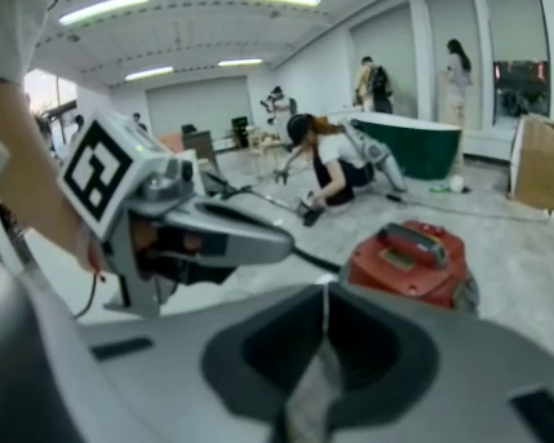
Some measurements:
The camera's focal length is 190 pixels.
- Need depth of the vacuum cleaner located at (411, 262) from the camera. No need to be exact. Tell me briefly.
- Around 29 cm.
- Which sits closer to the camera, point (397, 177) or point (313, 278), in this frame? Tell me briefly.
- Point (313, 278) is nearer.
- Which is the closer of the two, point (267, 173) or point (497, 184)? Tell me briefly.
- Should be point (497, 184).
